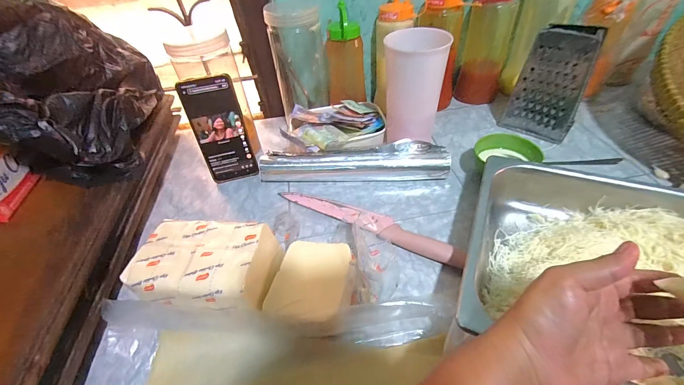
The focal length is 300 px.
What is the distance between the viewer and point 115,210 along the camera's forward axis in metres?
0.380

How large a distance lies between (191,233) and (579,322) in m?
0.362

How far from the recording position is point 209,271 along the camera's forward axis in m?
0.299

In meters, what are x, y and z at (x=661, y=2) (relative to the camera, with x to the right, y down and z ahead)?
(0.562, -0.334, 0.519)

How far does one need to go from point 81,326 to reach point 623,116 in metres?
0.888

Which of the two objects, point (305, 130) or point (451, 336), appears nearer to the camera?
point (451, 336)

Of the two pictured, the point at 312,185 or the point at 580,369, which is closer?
the point at 580,369

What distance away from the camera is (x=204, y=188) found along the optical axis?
50.4 cm

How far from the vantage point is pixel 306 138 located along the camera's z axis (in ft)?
1.595

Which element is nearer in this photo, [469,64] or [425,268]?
[425,268]

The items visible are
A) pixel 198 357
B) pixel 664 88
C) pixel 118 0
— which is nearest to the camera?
pixel 198 357

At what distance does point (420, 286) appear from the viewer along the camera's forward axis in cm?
35.1

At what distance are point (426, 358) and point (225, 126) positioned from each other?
0.414m

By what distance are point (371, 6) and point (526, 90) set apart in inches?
12.41

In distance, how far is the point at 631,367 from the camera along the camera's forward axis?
215 millimetres

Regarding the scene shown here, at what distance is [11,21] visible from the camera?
374 millimetres

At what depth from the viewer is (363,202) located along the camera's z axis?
448mm

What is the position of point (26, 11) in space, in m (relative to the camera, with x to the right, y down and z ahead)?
(-0.410, -0.235, 0.385)

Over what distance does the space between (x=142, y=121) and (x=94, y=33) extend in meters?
0.152

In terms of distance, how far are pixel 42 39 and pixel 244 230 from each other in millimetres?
384

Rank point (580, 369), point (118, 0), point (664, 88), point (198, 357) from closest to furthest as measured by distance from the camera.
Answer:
point (580, 369) → point (198, 357) → point (664, 88) → point (118, 0)

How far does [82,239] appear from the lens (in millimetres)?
337

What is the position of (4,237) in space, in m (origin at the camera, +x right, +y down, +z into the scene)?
(-0.413, 0.055, 0.362)
